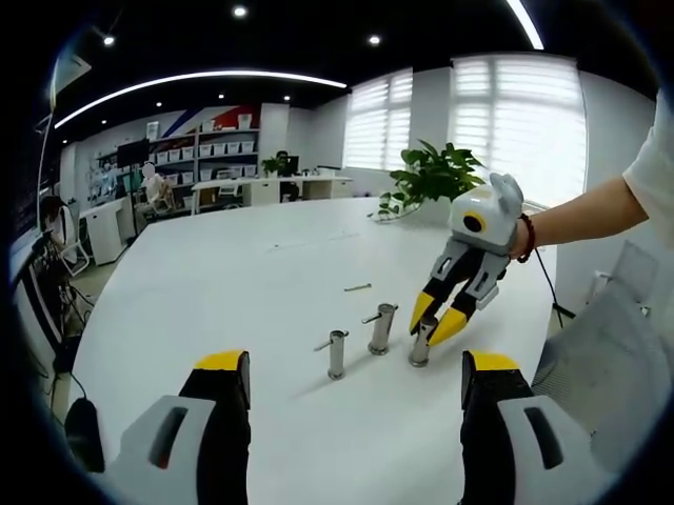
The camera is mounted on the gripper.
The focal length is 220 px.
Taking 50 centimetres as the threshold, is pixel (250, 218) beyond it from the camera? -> yes
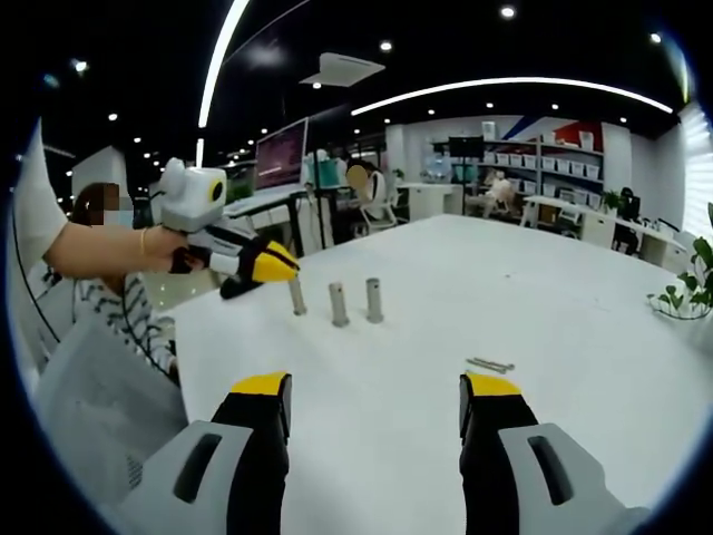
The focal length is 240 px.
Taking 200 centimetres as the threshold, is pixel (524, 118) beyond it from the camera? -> yes
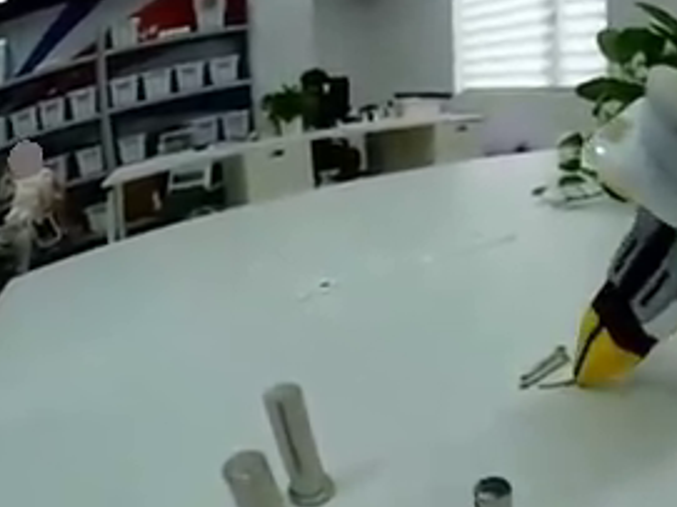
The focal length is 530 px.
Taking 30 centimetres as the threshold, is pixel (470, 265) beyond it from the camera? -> yes
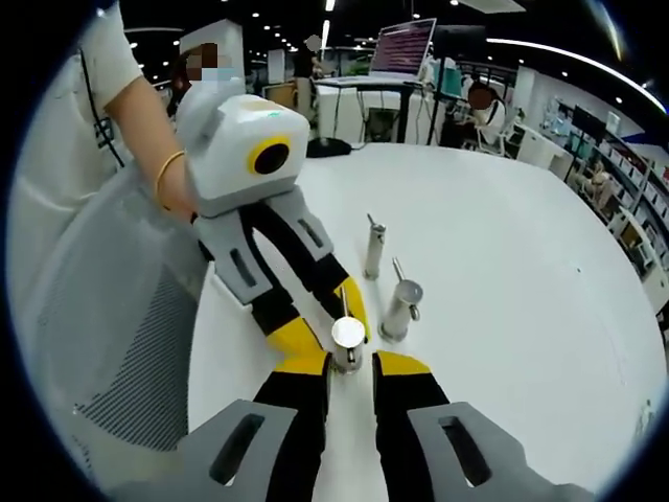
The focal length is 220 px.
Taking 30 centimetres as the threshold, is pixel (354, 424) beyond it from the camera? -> no
